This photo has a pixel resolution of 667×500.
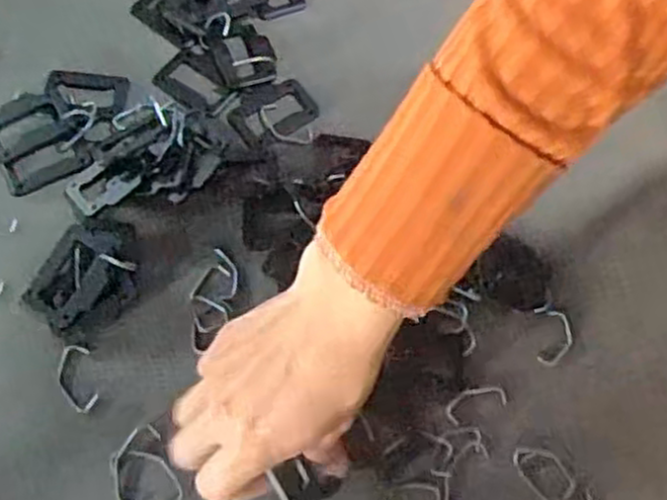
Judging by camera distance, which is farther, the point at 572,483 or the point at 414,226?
the point at 572,483

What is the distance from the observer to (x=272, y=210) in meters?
0.447

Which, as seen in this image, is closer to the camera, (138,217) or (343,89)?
(138,217)

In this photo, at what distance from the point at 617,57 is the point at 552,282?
0.689 ft

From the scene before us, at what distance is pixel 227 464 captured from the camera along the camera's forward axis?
13.00 inches

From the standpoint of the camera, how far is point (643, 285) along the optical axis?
45.1 cm

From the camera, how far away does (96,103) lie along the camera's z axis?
1.531ft

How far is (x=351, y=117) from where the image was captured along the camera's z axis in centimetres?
48.2

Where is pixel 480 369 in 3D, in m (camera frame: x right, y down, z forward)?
(0.081, 0.066, 0.424)

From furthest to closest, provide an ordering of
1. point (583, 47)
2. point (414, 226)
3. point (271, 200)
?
point (271, 200), point (414, 226), point (583, 47)

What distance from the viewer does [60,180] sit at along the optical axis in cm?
44.8

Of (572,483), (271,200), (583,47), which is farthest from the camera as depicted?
(271,200)

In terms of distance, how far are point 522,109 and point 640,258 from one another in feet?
0.759

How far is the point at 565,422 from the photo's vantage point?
0.416 metres

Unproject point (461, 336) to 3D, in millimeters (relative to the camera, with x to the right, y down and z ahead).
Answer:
(72, 48, 429)

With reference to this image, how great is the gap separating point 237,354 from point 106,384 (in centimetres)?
11.0

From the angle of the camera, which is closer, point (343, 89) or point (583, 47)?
point (583, 47)

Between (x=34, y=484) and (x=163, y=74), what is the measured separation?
0.258m

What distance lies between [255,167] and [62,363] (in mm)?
157

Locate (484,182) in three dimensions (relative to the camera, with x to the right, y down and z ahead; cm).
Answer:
(5.5, -2.5, 27.8)

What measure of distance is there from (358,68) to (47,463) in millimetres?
304

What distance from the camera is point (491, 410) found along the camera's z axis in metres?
0.415

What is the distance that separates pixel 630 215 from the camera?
0.466 m
